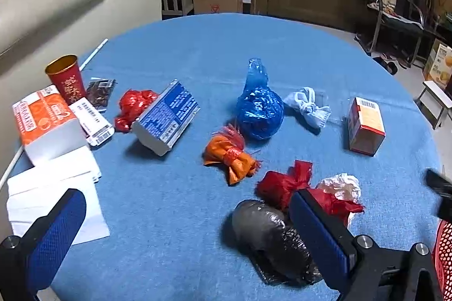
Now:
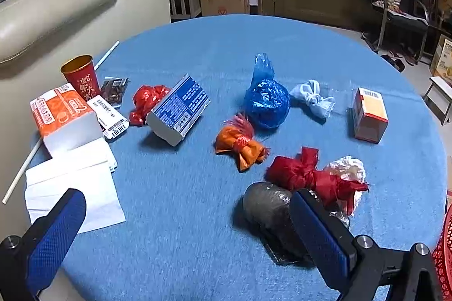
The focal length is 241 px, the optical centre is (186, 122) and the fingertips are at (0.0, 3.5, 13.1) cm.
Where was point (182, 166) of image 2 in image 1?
[169, 178]
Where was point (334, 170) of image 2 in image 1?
[329, 188]
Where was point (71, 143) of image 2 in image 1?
[53, 152]
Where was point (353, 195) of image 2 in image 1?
[347, 217]
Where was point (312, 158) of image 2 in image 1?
[305, 173]
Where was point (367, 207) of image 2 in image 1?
[360, 225]
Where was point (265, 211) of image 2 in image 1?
[255, 233]
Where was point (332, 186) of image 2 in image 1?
[326, 206]
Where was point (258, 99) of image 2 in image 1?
[250, 109]
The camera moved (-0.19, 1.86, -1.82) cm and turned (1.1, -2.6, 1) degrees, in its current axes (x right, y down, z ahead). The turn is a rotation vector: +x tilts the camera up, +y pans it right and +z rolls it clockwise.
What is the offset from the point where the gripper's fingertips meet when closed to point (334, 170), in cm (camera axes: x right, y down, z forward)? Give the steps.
Same point in image 1: (329, 188)
Lens distortion: too large to triangulate
Estimated depth ≈ 23.3 cm
Right of the camera ≈ 17.0 cm
Down from the camera ≈ 5.5 cm
From the fingertips = (right, down, depth) − fingertips = (17.0, 5.5, 23.3) − (0.0, 3.5, 13.1) = (17.0, 2.0, 10.2) cm
Would the fingertips close on that exact spot? no
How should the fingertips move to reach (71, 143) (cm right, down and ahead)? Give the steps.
Same point in image 1: (53, 152)
Lens distortion: too large to triangulate
Estimated depth ≈ 31.3 cm
Right of the camera ≈ -16.3 cm
Down from the camera ≈ 3.0 cm
From the fingertips = (right, down, depth) − fingertips = (-16.3, 3.0, 31.3) − (0.0, 3.5, 13.1) = (-16.3, -0.5, 18.2) cm
Would the fingertips close on that exact spot? no
